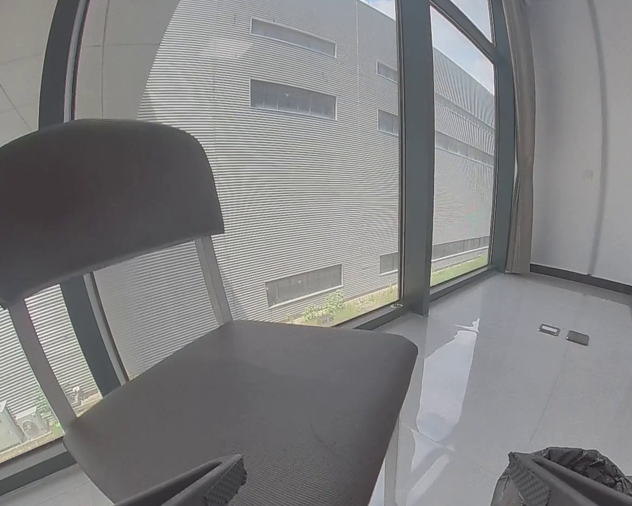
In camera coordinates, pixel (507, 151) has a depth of 225 cm.
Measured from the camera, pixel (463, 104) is 184 cm away.
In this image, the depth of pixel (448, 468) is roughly 53 cm.
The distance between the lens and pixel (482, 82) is 203 cm.
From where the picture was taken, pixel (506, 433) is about 60 cm away.
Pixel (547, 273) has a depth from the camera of 225 cm.
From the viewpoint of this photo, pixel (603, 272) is 183 cm away.
